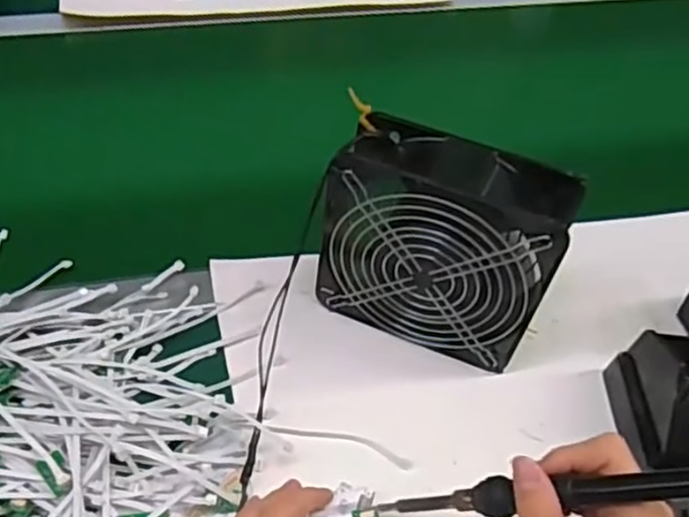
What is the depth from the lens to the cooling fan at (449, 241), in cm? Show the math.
Edges: (325, 176), (560, 263)
Actual size across the view ≈ 17.6 cm
Size in pixels = √((560 - 325)² + (263 - 176)²) = 251 px
Focal length ≈ 710 px
Distance = focal length × actual size / size in pixels = 710 × 17.6 / 251 = 49.8 cm
